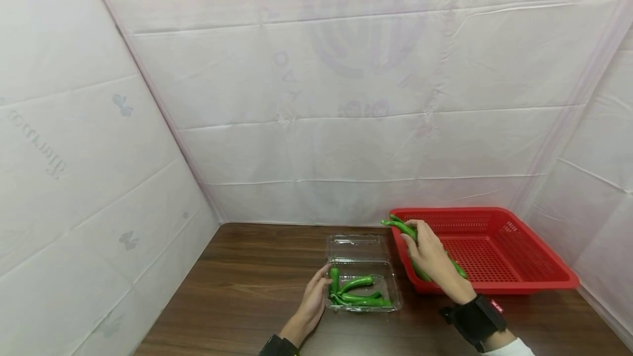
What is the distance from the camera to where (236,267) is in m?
0.667

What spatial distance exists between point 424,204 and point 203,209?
26.49 inches

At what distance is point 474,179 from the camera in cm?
63.8

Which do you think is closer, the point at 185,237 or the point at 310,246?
the point at 185,237

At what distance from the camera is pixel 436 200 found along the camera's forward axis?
2.252 ft

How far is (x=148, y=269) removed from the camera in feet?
1.713

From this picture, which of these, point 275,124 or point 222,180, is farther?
point 222,180

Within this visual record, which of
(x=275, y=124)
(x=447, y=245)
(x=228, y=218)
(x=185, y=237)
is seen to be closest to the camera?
(x=275, y=124)

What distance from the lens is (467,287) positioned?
399 millimetres

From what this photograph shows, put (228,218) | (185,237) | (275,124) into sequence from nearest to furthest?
(275,124) < (185,237) < (228,218)

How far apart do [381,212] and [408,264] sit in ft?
0.722

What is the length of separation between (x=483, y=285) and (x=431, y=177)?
12.79 inches

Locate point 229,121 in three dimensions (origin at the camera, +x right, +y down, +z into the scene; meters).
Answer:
(-0.226, -0.148, 0.558)

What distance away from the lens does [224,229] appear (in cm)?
79.8

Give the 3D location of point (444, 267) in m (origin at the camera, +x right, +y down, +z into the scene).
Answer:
(0.216, 0.180, 0.419)

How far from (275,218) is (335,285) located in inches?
12.39

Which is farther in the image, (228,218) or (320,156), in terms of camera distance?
(228,218)

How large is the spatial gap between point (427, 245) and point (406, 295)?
21.6cm

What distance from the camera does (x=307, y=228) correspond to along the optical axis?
0.784 metres

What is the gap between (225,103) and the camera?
52.8cm

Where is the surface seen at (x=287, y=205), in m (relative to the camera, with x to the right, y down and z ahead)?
(-0.115, 0.100, 0.740)

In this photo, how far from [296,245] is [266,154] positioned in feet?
1.085

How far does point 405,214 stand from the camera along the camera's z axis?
69.0 centimetres
